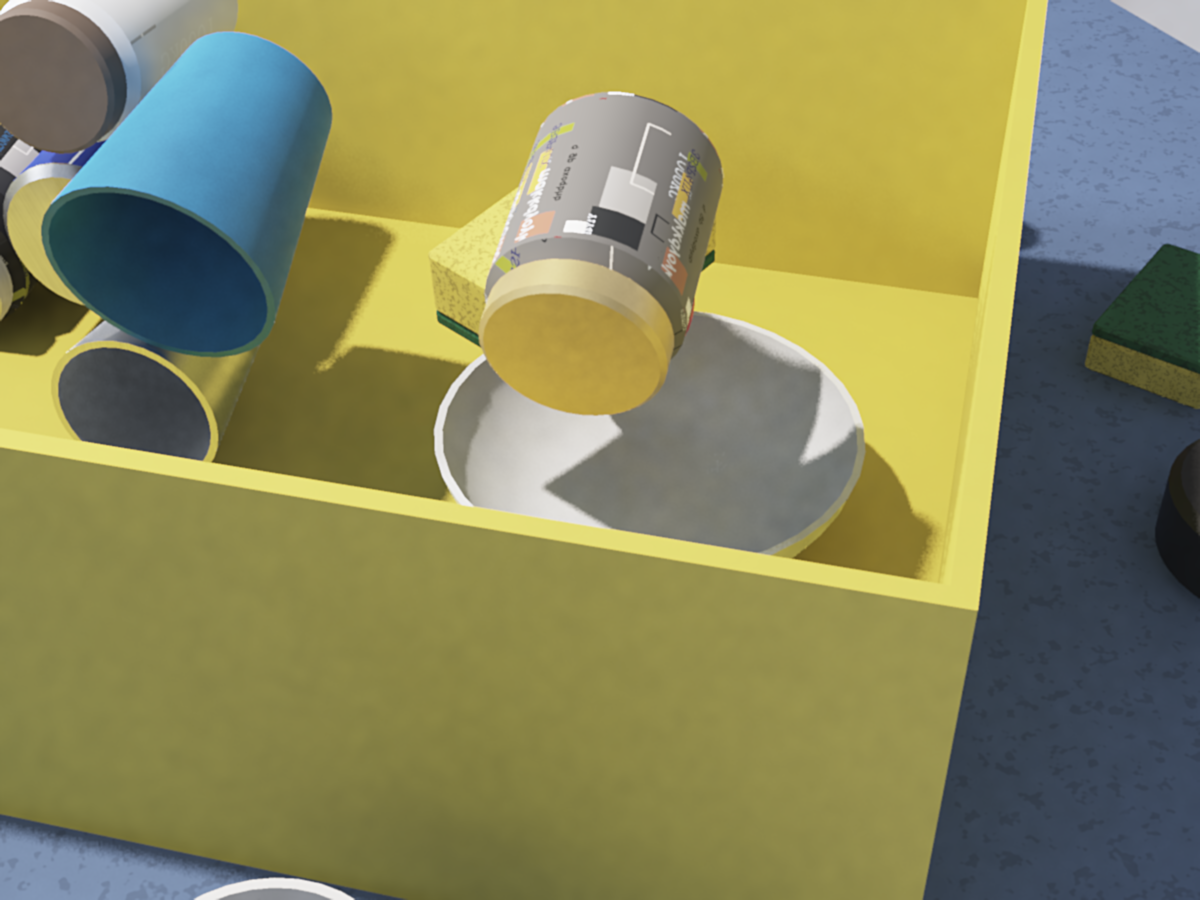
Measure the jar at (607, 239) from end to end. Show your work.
Real span ≈ 11.0 cm
Endpoints: (551, 408), (654, 100)
Apparent span = √((654 - 551)² + (408 - 100)²) = 325 px
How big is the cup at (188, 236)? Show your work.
Real span ≈ 12.5 cm
Endpoints: (111, 324), (322, 85)
Apparent span = √((322 - 111)² + (324 - 85)²) = 319 px
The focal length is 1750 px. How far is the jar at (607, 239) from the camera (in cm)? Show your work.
Depth = focal length · real span / apparent span = 1750 · 11.0 / 325 = 59.2 cm
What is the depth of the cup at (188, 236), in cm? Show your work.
Depth = focal length · real span / apparent span = 1750 · 12.5 / 319 = 68.6 cm
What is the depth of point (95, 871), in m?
0.58
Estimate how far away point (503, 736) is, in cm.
51.0
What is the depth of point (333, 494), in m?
0.47
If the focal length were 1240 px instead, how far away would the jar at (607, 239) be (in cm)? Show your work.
Depth = focal length · real span / apparent span = 1240 · 11.0 / 325 = 42.0 cm
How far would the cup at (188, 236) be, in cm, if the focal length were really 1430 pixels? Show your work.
Depth = focal length · real span / apparent span = 1430 · 12.5 / 319 = 56.0 cm
